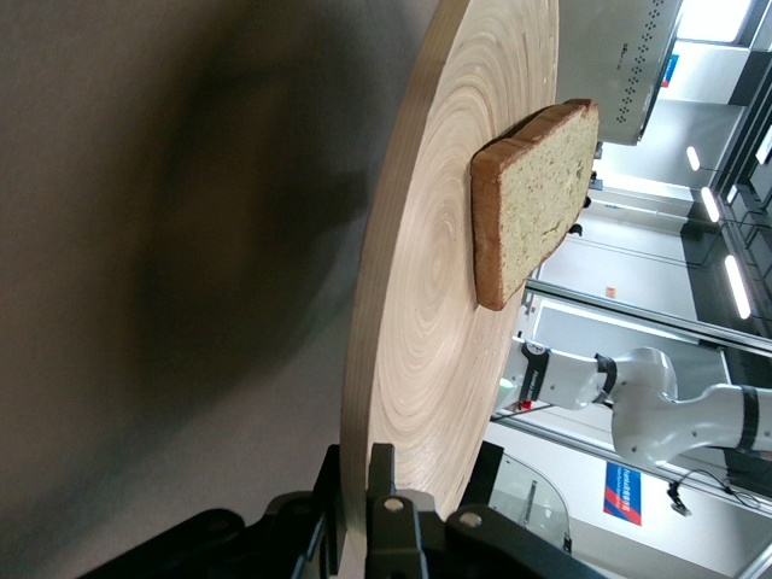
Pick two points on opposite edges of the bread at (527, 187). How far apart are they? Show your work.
True size ≈ 10.0 cm
Edges: (509, 298), (540, 113)
Size in the image = √((540 − 509)² + (298 − 113)²) = 188 px
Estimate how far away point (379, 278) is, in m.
0.121
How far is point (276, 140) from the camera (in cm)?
17.5
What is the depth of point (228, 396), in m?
0.188
